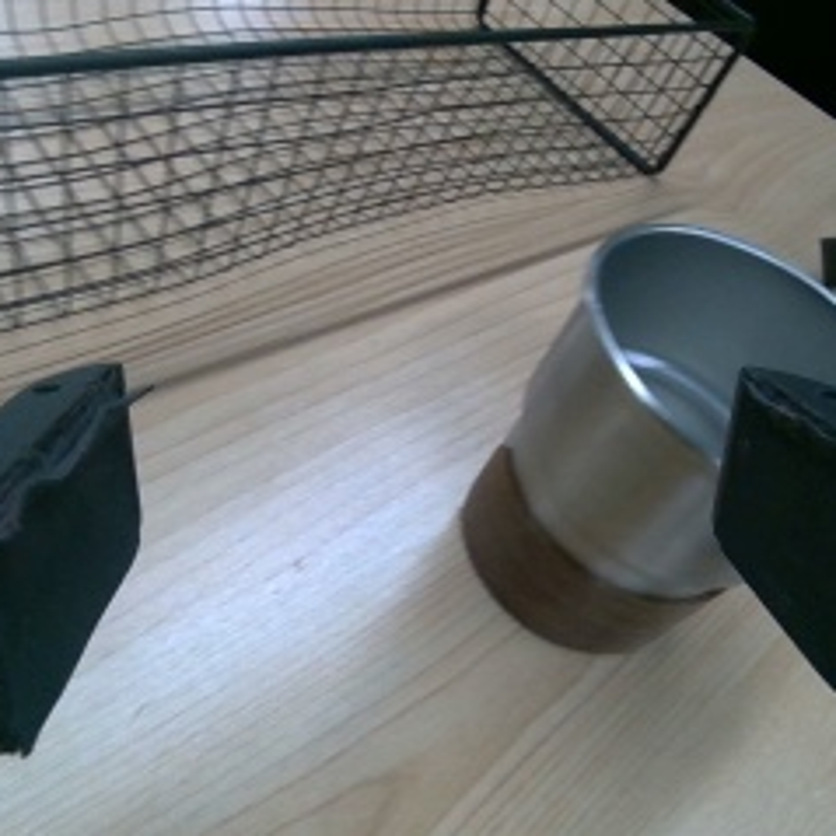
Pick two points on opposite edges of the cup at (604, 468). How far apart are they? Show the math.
True size ≈ 10.9 cm
Edge pixels: (479, 572), (821, 289)
Apparent size = sqrt((821 - 479)^2 + (572 - 289)^2) = 444 px
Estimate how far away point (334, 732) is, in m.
0.170
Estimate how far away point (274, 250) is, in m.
0.259
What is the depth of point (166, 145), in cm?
28.0
